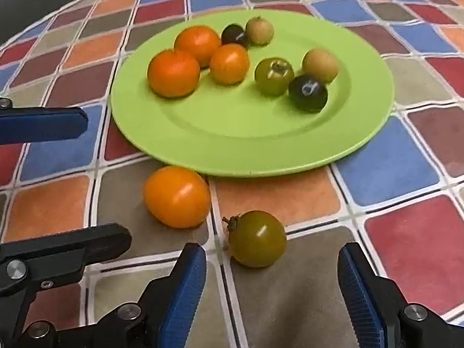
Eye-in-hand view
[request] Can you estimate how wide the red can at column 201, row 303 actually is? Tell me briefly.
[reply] There isn't a red can in this view.
